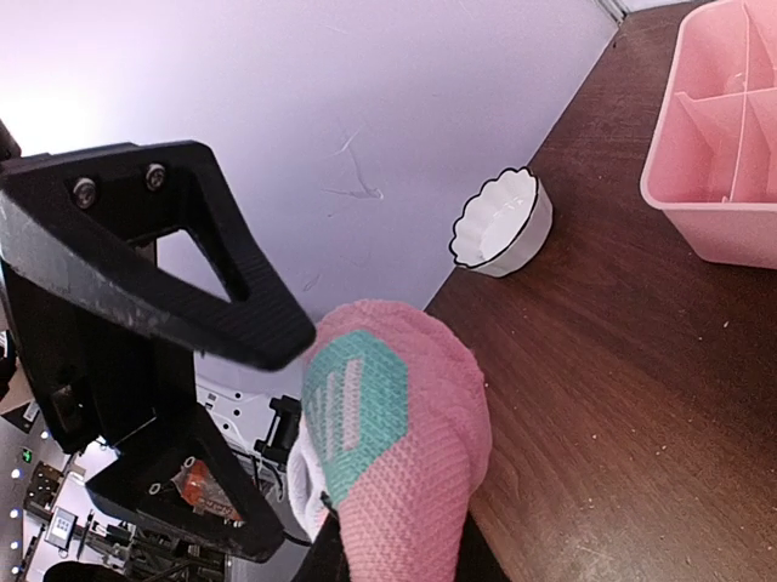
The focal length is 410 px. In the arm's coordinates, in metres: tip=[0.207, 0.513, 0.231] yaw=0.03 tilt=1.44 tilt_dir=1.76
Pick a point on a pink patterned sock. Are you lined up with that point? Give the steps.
Pink patterned sock: at (395, 409)
Where the gripper would land if lowered vertically: (679, 557)
Gap right in the picture ≈ 0.026 m (measured parallel to the ground, though from here the point appears left of the landing spot)
Gap up in the picture ≈ 0.005 m
Picture right, in the arm's axes = (cos(yaw), sin(yaw)) = (cos(0.03), sin(0.03)) = (1.000, 0.030)
Picture up, in the arm's axes = (-sin(yaw), cos(yaw)) = (-0.030, 1.000)
Move = gap right · picture right + gap up · picture up = 0.026 · (1.000, 0.030) + 0.005 · (-0.030, 1.000) = (0.026, 0.006) m
New position = tip + move = (0.207, 0.513) + (0.026, 0.006) = (0.233, 0.519) m
Distance to move = √(0.026² + 0.006²) = 0.027 m
Lined up (within 0.02 m)? 0.027 ≥ 0.02, so no
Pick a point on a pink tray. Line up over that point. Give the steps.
Pink tray: at (710, 169)
Where the gripper would land if lowered vertically: (679, 557)
Gap right in the picture ≈ 0.185 m
Gap up in the picture ≈ 0.233 m
Picture right, in the arm's axes = (cos(yaw), sin(yaw)) = (cos(0.03), sin(0.03)) = (1.000, 0.030)
Picture up, in the arm's axes = (-sin(yaw), cos(yaw)) = (-0.030, 1.000)
Move = gap right · picture right + gap up · picture up = 0.185 · (1.000, 0.030) + 0.233 · (-0.030, 1.000) = (0.178, 0.239) m
New position = tip + move = (0.207, 0.513) + (0.178, 0.239) = (0.385, 0.752) m
Distance to move = √(0.178² + 0.239²) = 0.298 m
Lined up before moving (within 0.02 m)? 0.298 ≥ 0.02, so no
